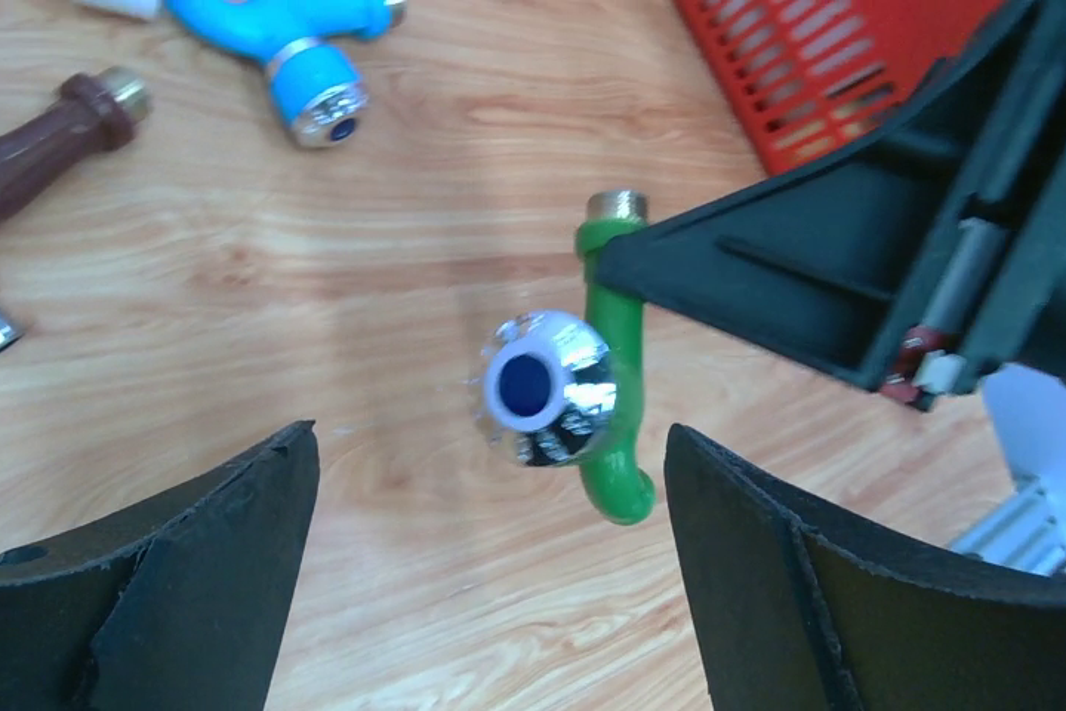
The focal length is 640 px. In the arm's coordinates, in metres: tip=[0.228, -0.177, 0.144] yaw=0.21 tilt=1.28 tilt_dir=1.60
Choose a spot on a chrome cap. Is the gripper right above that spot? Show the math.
Chrome cap: at (542, 384)
Spot straight below the gripper: (313, 498)
Offset right in the picture ≈ 0.009 m
Offset up in the picture ≈ 0.011 m
Picture right, in the arm's axes = (cos(yaw), sin(yaw)) = (cos(0.21), sin(0.21)) = (0.978, 0.208)
Picture up, in the arm's axes = (-sin(yaw), cos(yaw)) = (-0.208, 0.978)
Move = offset right × picture right + offset up × picture up = 0.009 × (0.978, 0.208) + 0.011 × (-0.208, 0.978) = (0.007, 0.013) m
New position = tip + move = (0.228, -0.177) + (0.007, 0.013) = (0.235, -0.164) m
Distance to move = √(0.007² + 0.013²) = 0.015 m
Lined up (within 0.02 m)? 0.015 < 0.02, so yes
